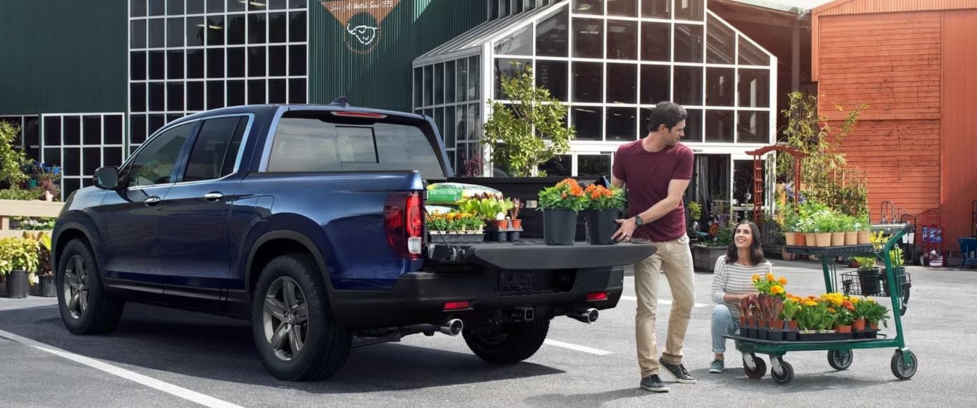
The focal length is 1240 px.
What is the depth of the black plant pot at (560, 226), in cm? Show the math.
Opposite edges: (560, 208), (560, 245)
Physical span ~ 22.0 cm
Span in the image = 245 - 208 = 37 px
Distance = focal length * physical span / span in the image = 1240 * 22.0 / 37 = 737.3 cm
